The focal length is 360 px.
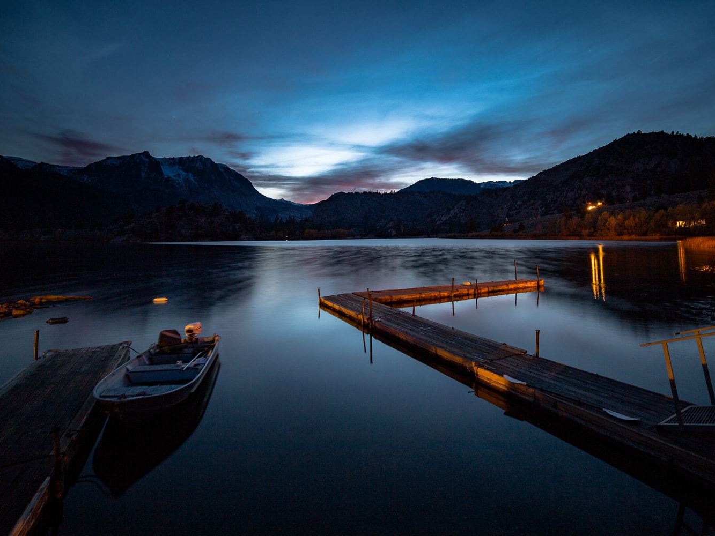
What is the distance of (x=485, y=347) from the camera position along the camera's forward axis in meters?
15.8

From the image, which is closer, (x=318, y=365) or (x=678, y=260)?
(x=318, y=365)

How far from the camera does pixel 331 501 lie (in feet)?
26.0

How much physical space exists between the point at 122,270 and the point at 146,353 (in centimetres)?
6258

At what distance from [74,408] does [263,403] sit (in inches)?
223

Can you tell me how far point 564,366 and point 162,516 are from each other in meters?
13.2

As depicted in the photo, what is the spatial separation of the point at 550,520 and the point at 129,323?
88.3ft

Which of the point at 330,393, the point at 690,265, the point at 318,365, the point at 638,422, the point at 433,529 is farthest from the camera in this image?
the point at 690,265

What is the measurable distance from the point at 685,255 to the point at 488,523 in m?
88.8

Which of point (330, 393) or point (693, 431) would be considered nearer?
point (693, 431)

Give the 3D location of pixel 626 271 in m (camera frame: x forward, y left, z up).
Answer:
(53.61, -38.97, -0.59)

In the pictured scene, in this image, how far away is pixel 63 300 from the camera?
3332 cm

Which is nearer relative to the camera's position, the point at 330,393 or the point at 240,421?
the point at 240,421

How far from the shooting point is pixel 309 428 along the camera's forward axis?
11119 millimetres

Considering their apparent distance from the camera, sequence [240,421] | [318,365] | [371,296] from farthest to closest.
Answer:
[371,296] > [318,365] > [240,421]

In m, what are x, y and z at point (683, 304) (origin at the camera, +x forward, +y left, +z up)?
(29.51, -25.77, -2.96)

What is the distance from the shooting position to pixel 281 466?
9142 millimetres

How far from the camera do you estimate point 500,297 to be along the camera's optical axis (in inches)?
1367

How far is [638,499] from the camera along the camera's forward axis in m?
8.07

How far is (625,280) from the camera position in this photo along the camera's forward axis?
1782 inches

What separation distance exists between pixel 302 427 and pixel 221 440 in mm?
2447

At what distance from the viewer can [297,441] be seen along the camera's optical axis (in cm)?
1036

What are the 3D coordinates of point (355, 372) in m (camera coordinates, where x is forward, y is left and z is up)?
(16.15, 0.13, -4.78)
